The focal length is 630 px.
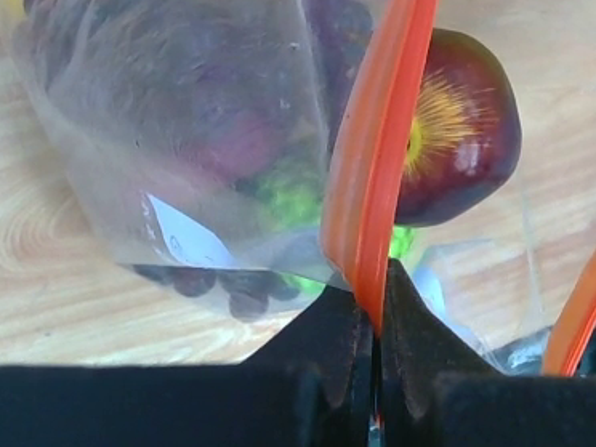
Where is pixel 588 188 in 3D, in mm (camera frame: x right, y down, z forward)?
(226, -27, 462)

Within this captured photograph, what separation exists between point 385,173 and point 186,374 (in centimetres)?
8.3

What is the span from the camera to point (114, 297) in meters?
0.351

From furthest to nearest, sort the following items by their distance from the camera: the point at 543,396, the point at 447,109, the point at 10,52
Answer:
the point at 10,52, the point at 447,109, the point at 543,396

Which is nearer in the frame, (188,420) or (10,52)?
(188,420)

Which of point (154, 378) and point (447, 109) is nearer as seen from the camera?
point (154, 378)

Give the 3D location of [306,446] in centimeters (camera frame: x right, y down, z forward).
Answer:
(0.1, 1.3, 3.6)

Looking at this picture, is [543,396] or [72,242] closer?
[543,396]

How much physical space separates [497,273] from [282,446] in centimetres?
43.9

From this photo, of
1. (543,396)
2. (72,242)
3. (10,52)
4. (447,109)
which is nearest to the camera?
(543,396)

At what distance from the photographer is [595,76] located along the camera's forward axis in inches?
17.14

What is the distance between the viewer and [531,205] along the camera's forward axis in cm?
44.3

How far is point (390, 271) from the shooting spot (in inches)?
5.02

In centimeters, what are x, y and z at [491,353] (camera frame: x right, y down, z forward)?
(14.6, 9.8, 46.3)

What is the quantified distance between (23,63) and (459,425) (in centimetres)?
29.8

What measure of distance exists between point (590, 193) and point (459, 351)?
0.431 meters

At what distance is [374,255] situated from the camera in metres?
0.113

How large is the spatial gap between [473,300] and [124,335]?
237 mm

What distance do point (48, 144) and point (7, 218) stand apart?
0.041m

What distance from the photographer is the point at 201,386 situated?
3.5 centimetres

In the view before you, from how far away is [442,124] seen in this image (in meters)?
0.200

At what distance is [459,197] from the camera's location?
214 mm

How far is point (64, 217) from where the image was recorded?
33.1 centimetres
